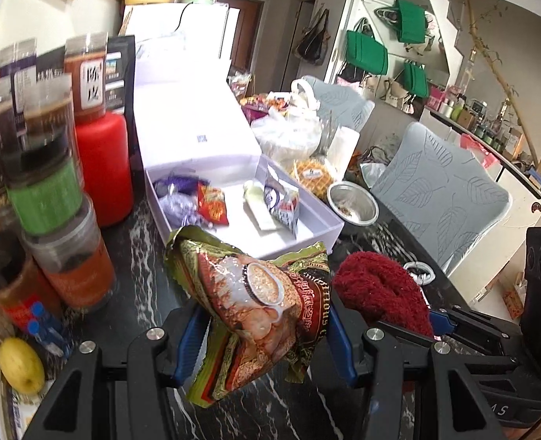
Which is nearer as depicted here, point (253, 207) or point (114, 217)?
point (114, 217)

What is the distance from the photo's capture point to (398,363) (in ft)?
0.195

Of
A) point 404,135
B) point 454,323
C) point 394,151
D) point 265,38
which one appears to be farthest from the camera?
point 265,38

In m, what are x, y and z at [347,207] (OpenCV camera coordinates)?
(0.148, -0.024, 0.446)

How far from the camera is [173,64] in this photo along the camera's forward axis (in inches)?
15.39

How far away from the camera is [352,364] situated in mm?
67

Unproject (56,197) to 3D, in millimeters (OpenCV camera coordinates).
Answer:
(-167, -19, 132)

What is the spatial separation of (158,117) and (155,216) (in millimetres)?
192

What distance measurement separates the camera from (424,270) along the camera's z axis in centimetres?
37.2

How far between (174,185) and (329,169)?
0.301m

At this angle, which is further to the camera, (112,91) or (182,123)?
(182,123)

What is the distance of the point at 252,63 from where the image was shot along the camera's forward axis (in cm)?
327.0

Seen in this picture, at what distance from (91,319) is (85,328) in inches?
0.53

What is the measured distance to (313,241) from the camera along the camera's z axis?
299mm

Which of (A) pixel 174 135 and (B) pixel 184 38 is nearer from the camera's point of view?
(A) pixel 174 135

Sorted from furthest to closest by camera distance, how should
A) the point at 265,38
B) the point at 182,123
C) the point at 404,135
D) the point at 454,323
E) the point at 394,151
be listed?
the point at 265,38, the point at 394,151, the point at 404,135, the point at 182,123, the point at 454,323

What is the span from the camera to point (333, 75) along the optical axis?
1774 mm

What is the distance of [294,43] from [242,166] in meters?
2.992

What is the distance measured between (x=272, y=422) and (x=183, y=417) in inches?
3.24

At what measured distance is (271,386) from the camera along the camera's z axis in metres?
0.195

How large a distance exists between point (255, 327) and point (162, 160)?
345mm

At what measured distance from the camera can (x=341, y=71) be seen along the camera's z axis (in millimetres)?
1752

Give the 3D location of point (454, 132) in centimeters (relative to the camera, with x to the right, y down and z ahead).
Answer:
(126.9, -60.5, 121.3)
